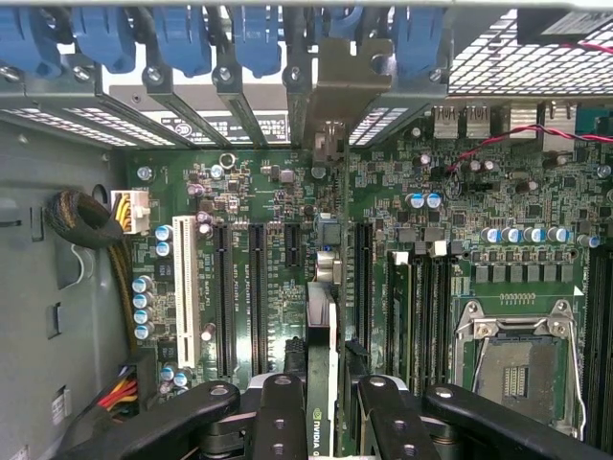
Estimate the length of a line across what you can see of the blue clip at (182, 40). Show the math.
Actual span ~ 1.3 cm
Opposite edges: (159, 45), (207, 35)
Span in pixels = sqrt((207 - 159)**2 + (45 - 35)**2) = 49 px
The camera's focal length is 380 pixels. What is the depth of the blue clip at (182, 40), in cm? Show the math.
Depth = focal length * actual span / span in pixels = 380 * 1.3 / 49 = 10.1 cm
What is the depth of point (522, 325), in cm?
22.8
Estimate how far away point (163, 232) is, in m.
0.214
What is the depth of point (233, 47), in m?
0.106
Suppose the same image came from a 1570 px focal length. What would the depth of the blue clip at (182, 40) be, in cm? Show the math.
Depth = focal length * actual span / span in pixels = 1570 * 1.3 / 49 = 41.7 cm
